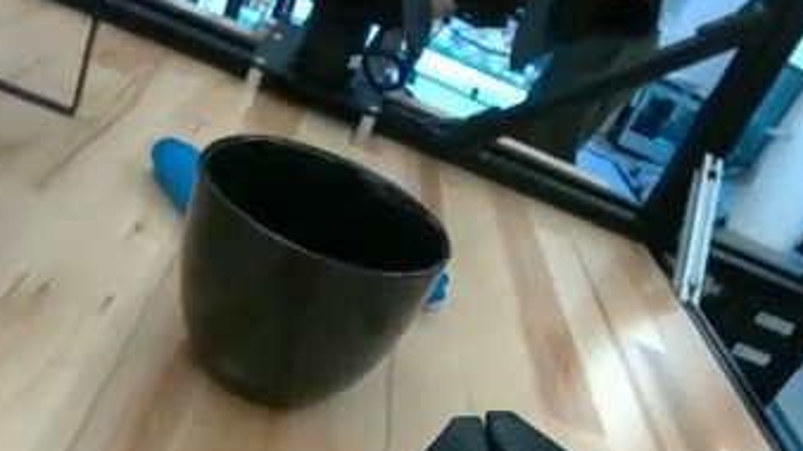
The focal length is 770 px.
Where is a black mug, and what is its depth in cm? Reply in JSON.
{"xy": [314, 257], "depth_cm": 27.8}
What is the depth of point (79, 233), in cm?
39.0
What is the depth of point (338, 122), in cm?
70.9
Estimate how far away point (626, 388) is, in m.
0.505
